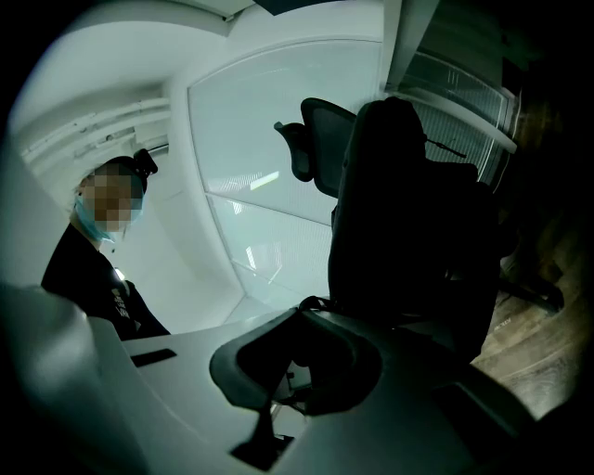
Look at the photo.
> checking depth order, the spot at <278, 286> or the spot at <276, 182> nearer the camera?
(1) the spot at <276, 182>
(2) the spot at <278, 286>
1
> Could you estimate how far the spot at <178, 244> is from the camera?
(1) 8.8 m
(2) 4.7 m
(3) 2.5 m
3
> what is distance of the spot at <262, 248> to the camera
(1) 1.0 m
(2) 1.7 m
2
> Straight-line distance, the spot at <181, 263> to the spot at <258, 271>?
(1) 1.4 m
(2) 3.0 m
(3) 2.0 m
3
